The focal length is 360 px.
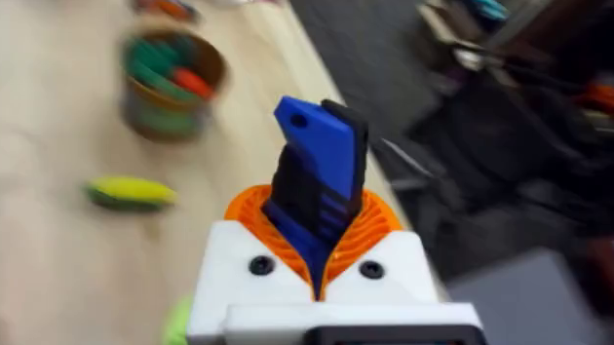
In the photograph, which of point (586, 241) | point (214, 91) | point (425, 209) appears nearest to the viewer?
point (214, 91)

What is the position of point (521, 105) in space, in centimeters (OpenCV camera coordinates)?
(69.9, -21.8, 115.1)

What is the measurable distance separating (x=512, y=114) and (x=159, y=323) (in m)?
1.204

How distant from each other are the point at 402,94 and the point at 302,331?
2611 millimetres

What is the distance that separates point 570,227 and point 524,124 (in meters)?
1.890

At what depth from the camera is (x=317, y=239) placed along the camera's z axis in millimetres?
171

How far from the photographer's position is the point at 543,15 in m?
2.790

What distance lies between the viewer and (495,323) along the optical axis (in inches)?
53.21

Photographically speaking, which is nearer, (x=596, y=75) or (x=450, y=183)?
(x=450, y=183)

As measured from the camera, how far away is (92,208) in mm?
419

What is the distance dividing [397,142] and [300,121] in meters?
2.110

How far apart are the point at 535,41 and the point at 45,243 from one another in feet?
11.588

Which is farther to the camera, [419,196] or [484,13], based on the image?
[484,13]

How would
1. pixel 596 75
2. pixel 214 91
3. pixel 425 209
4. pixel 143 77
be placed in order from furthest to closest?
pixel 596 75, pixel 425 209, pixel 214 91, pixel 143 77

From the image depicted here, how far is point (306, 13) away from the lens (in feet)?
8.488

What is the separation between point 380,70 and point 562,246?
173.8cm

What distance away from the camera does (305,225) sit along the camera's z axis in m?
0.171

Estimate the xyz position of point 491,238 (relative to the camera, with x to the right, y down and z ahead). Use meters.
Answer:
(1.099, 0.392, 2.116)

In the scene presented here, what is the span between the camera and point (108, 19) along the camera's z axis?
592 millimetres

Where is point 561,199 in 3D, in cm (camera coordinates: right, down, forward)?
(179.0, 18.8, 248.7)

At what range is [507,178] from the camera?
1.286 meters

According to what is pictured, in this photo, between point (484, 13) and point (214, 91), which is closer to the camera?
point (214, 91)

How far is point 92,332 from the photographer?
35.6 centimetres
